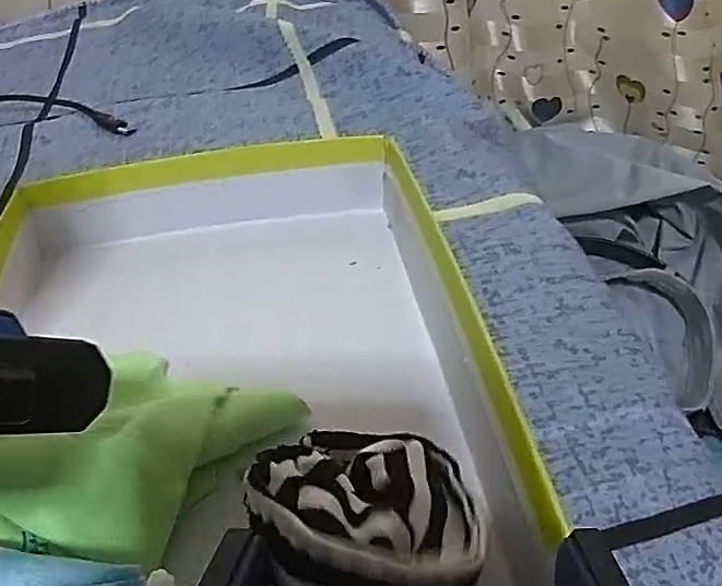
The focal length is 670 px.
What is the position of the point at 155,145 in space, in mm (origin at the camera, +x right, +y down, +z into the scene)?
(-104, -77, 327)

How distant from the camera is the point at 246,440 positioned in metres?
0.179

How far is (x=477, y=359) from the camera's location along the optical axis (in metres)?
0.177

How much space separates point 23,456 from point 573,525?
0.143 m

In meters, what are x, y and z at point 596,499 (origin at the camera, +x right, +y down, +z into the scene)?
(0.065, 0.056, 0.171)

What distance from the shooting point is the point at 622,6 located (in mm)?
617

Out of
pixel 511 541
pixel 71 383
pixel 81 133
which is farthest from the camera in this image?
pixel 81 133

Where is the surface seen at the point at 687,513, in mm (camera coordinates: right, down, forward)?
(92, 61, 166)

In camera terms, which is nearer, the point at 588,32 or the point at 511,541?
the point at 511,541

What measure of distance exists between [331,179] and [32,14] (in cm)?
41.8

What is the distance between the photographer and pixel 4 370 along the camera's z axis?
10.9 cm

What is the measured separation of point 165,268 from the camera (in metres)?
0.249

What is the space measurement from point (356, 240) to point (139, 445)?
0.427ft

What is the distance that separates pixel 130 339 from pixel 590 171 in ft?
1.682

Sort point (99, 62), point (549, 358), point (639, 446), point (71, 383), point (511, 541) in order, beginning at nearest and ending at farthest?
point (71, 383) → point (511, 541) → point (639, 446) → point (549, 358) → point (99, 62)

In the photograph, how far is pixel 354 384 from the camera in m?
0.206

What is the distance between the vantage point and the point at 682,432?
19.1 centimetres

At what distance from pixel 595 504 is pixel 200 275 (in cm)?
15.9

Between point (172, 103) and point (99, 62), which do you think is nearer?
point (172, 103)

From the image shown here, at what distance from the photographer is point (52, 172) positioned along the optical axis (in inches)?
12.34

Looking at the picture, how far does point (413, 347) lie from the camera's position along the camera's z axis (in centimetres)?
21.7

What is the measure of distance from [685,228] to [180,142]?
48.5cm

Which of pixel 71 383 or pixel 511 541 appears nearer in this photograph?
pixel 71 383
